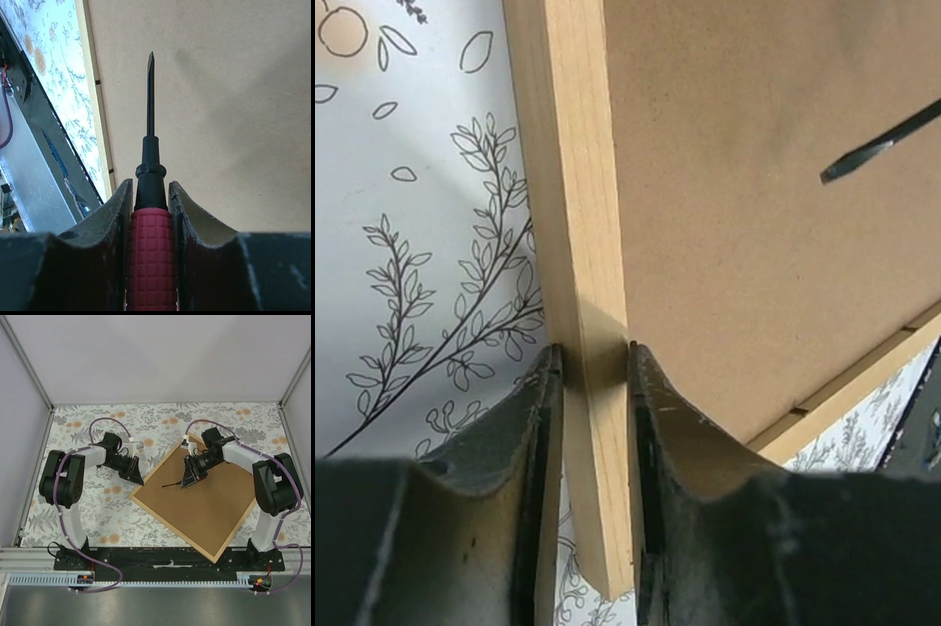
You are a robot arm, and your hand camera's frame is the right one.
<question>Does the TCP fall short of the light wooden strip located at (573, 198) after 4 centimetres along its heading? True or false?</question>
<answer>False.</answer>
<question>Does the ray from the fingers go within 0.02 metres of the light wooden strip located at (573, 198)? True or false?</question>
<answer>False.</answer>
